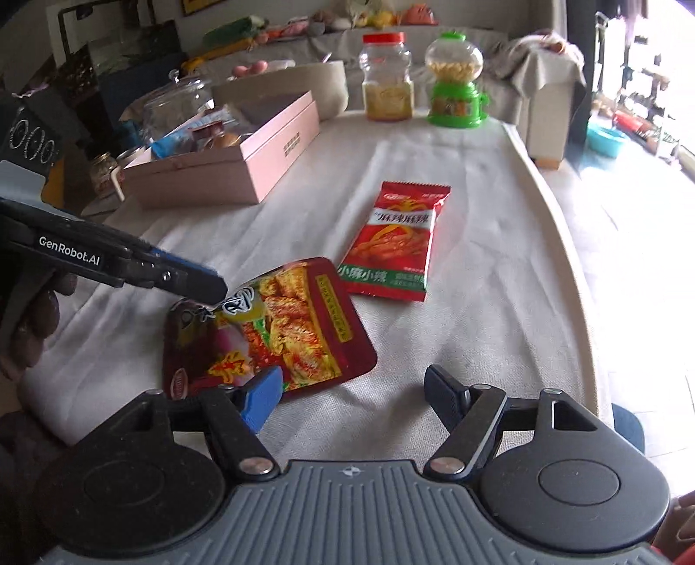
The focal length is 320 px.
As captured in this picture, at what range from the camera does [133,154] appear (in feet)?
2.054

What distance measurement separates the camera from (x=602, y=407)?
0.128m

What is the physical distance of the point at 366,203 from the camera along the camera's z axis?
0.927ft

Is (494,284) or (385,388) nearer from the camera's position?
(385,388)

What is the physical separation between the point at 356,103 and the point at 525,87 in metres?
0.827

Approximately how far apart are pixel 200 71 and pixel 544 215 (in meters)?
2.633

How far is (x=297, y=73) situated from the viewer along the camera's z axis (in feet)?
1.349

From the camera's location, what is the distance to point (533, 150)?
1.368m

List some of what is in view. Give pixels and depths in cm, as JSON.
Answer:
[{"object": "long red snack packet", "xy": [397, 242], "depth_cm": 22.4}, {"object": "green candy dispenser", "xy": [453, 82], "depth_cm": 37.9}, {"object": "pink box", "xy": [243, 160], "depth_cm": 27.5}, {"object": "red-lidded jar", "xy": [386, 77], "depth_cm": 40.4}]

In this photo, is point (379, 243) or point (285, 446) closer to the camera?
point (285, 446)

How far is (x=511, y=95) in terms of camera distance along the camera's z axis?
117.1cm

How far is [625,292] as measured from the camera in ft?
2.620

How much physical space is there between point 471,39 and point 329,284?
2128 mm

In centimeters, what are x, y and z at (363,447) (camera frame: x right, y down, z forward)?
(0.5, 7.2, 14.0)

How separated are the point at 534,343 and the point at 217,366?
179mm

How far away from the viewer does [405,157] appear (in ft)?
1.146

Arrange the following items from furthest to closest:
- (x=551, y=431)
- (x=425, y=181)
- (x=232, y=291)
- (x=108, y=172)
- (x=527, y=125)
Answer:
1. (x=527, y=125)
2. (x=108, y=172)
3. (x=425, y=181)
4. (x=232, y=291)
5. (x=551, y=431)

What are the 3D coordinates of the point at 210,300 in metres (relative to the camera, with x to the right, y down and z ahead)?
(-0.088, 0.004, 0.185)
